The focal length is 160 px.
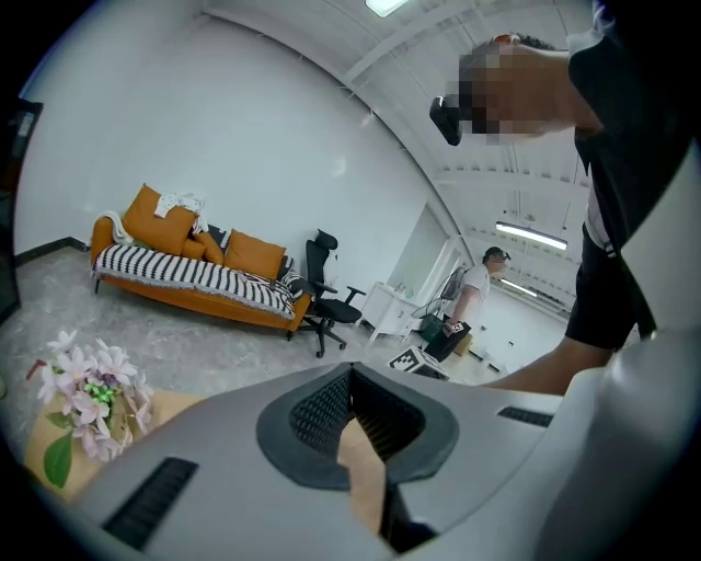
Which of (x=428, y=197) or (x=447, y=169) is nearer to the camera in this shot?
(x=447, y=169)

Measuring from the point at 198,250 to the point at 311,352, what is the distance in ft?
4.269

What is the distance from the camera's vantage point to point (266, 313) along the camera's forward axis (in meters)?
1.148

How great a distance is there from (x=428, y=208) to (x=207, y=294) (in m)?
3.365

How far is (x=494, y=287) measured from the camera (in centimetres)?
445.8

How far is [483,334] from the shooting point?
449.5 centimetres

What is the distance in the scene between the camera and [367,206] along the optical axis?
6.575 ft

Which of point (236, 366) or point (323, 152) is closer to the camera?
point (236, 366)

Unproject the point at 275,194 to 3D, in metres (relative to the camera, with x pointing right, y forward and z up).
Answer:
(-0.714, 1.418, 0.851)

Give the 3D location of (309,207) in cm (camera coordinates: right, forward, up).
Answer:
(-42.1, 164.2, 79.1)

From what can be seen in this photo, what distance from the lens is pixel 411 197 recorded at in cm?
233.4

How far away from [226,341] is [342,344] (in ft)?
3.726

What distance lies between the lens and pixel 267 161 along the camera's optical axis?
1.253m

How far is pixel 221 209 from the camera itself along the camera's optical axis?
1211 mm

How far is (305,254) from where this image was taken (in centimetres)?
181.6

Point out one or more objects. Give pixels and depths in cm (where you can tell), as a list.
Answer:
- person [478, 289]
- office chair [329, 289]: 134.2 cm

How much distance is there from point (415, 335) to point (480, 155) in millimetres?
3671

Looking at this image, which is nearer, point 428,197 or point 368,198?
point 368,198
